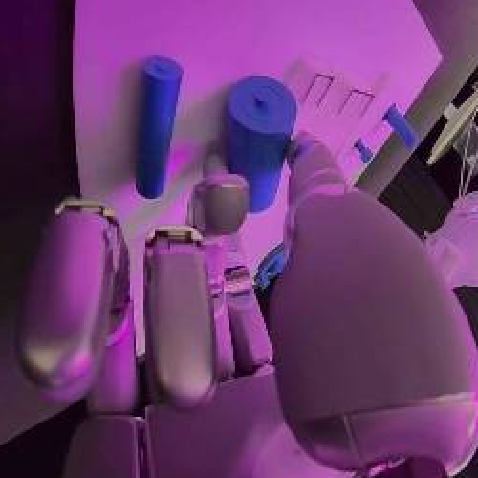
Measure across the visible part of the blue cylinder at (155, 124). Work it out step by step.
Real span ~ 5.0 cm
Edge pixels: (147, 197), (164, 57)
Apparent span = sqrt((164 - 147)**2 + (197 - 57)**2) = 141 px
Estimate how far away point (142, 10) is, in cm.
6.7
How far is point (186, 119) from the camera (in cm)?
11.2
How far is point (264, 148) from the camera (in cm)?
12.2
